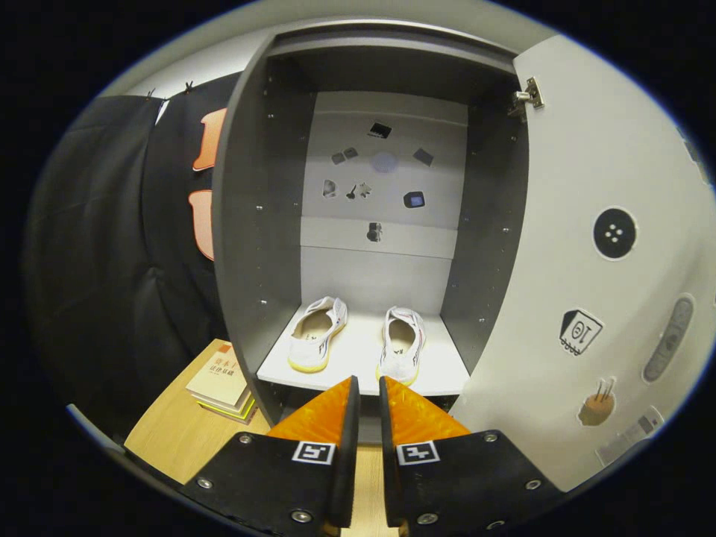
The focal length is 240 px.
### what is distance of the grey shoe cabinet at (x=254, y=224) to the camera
About 31.4cm.

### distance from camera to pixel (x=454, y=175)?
About 47.6cm.

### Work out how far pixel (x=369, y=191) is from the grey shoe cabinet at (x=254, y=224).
About 28.2cm.

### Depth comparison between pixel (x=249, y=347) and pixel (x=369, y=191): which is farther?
Pixel (x=369, y=191).

